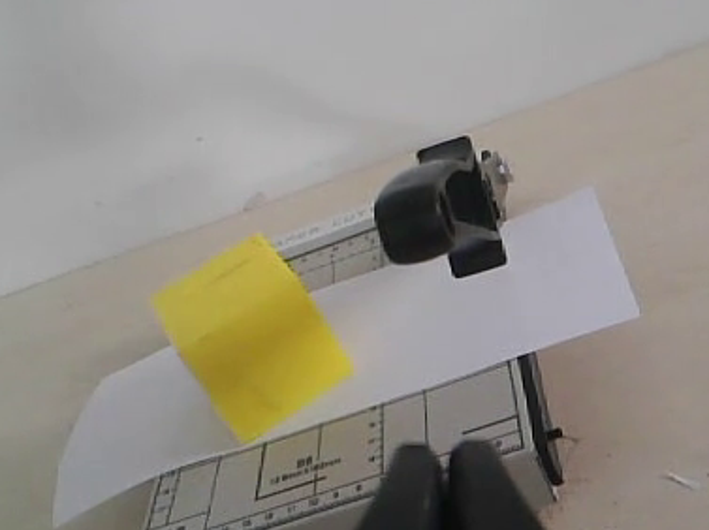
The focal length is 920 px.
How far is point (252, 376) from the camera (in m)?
0.412
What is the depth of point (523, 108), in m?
0.669
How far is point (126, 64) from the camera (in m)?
0.642
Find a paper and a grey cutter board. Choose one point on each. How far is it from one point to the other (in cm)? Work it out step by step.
Paper: pixel (239, 318), depth ≈ 39.9 cm
Grey cutter board: pixel (256, 517), depth ≈ 38.5 cm
Gap in the image plane ≈ 8.2 cm
Depth gap = 39.9 - 38.5 = 1.4 cm
Total distance = √(gap in the image plane² + depth gap²) = √(8.2² + 1.4²) = 8.3 cm
